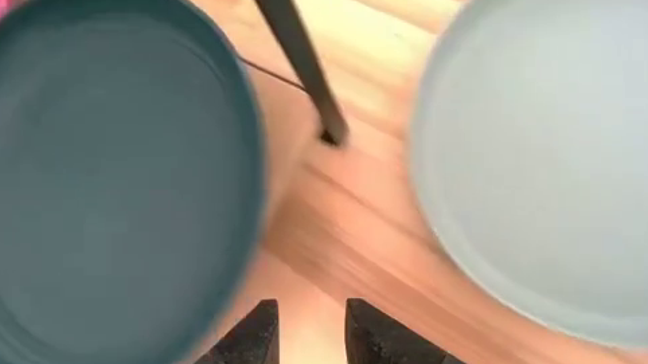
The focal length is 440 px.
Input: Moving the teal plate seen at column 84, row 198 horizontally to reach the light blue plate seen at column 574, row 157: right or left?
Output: right
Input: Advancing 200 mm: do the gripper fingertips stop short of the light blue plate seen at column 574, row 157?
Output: no
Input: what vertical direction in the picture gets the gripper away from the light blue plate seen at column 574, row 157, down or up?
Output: down
